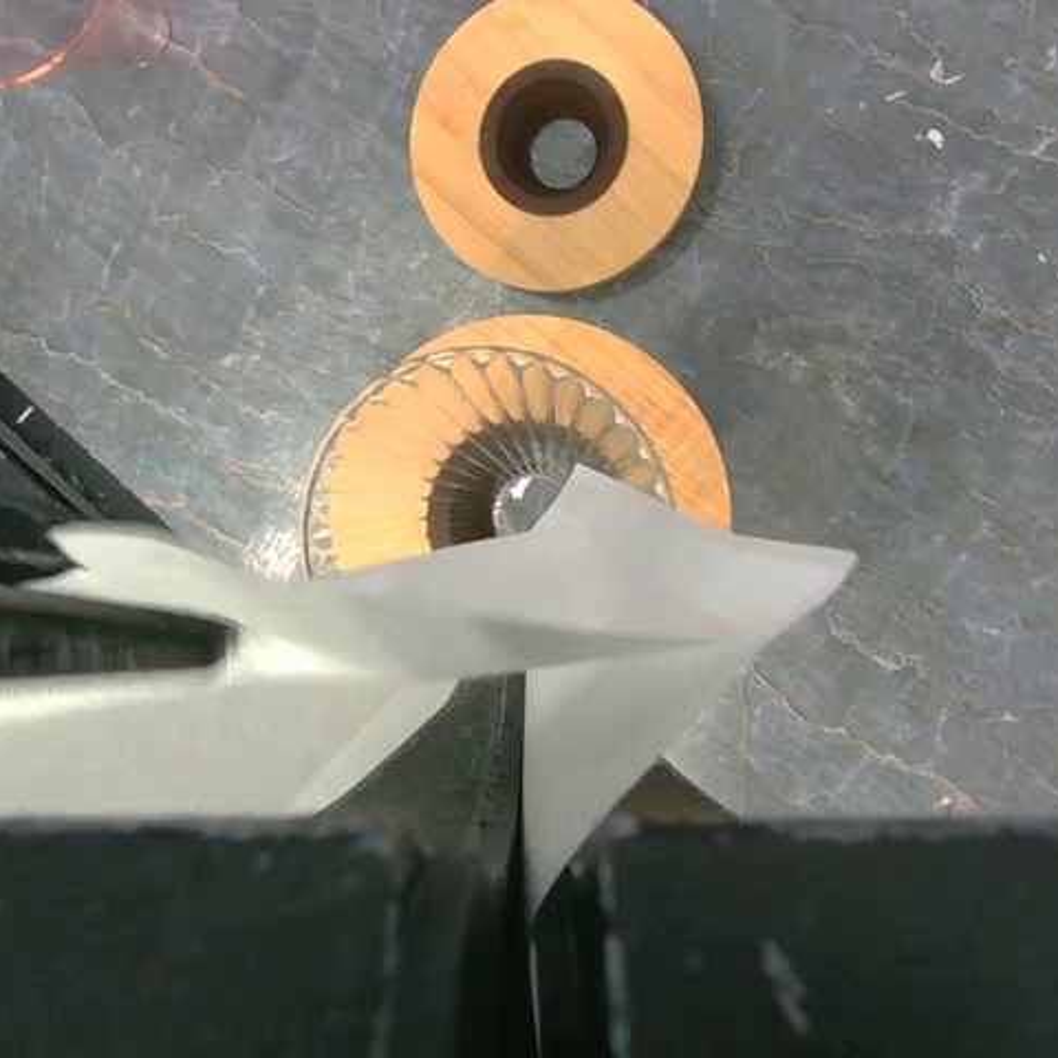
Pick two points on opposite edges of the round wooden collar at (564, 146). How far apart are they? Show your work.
Physical size: about 11.9 cm
Edges: (411, 146), (702, 146)
Size in the image = 702 - 411 = 291 px
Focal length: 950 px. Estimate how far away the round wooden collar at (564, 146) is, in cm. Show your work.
Distance = focal length * physical size / size in the image = 950 * 11.9 / 291 = 38.8 cm
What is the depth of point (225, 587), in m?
0.101
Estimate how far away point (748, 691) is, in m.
0.423
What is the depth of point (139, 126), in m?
0.442
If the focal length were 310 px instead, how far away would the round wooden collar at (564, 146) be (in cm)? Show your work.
Distance = focal length * physical size / size in the image = 310 * 11.9 / 291 = 12.7 cm
